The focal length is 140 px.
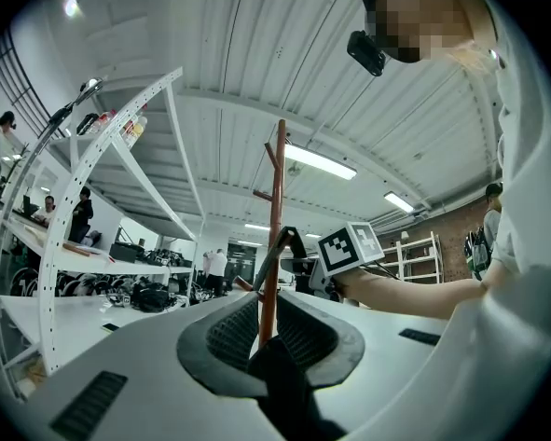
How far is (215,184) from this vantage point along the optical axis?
292.6 cm

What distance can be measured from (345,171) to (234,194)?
2.249 m

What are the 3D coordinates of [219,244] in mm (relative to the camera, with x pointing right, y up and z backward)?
(-2055, -891, -4885)

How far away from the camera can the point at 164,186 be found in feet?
4.144

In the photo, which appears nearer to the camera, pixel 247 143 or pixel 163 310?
pixel 163 310

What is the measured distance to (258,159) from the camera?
228.3 centimetres

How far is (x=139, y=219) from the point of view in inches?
41.06

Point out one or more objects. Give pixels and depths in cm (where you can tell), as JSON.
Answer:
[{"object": "pole", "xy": [272, 229], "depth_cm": 37.6}, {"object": "backpack", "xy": [280, 378]}]

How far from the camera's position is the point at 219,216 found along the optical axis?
14.805ft

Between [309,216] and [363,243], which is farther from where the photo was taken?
[309,216]

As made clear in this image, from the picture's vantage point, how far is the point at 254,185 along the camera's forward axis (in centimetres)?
298.0

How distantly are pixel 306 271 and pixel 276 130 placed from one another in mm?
1989

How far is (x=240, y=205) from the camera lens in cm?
381.1

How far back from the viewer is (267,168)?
246.8 centimetres

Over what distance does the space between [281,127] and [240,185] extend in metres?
2.612

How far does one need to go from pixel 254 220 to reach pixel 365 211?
345.8 centimetres

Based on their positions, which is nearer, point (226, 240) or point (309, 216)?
point (309, 216)

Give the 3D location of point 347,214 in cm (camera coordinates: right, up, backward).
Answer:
(211.5, 17.3, -393.3)
